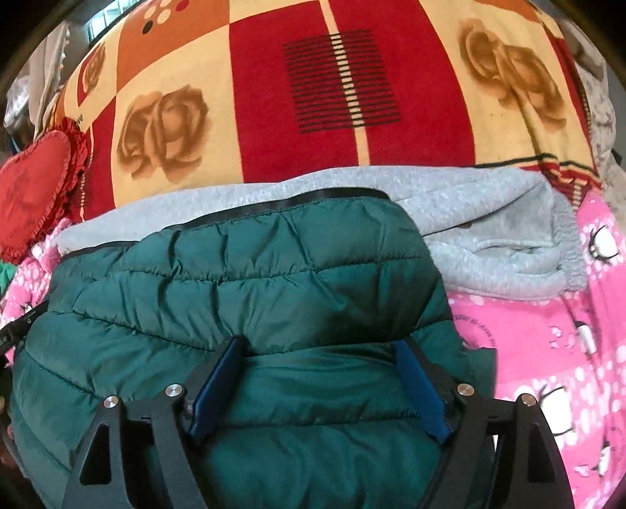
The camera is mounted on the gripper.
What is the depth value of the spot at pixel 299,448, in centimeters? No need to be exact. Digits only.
7
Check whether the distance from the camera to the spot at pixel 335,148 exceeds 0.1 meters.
Yes.
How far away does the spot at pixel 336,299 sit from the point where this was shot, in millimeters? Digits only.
110
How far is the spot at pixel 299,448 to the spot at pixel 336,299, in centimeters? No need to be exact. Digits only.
7
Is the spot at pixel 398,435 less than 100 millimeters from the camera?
Yes.
